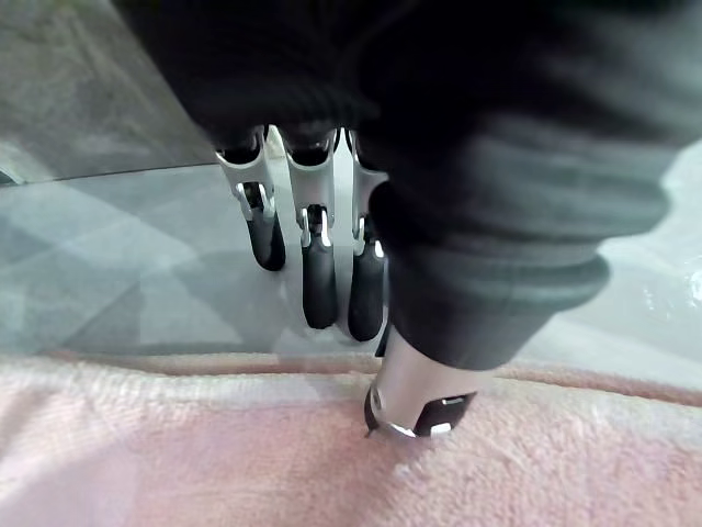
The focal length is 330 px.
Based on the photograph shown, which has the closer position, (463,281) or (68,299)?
(463,281)

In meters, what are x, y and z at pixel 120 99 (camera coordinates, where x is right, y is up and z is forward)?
(-0.092, 0.067, 0.127)

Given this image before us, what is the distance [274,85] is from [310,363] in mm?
89

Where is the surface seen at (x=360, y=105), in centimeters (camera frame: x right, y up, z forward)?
(0.0, 3.0, 6.0)

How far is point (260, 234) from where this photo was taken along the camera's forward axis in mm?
125

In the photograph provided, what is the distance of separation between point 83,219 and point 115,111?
0.046 m

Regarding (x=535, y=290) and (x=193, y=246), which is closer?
(x=535, y=290)

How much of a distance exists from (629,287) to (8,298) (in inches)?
8.50

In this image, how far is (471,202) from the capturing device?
0.055 meters

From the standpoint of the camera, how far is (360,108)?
0.198 ft

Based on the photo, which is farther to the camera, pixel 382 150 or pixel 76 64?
pixel 76 64

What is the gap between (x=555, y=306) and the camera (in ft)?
0.209

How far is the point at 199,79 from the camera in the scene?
0.213 feet

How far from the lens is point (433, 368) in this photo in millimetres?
75

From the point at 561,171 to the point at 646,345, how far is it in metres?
0.082

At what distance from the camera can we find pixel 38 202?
14.4 centimetres

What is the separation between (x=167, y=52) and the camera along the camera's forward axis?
62 millimetres
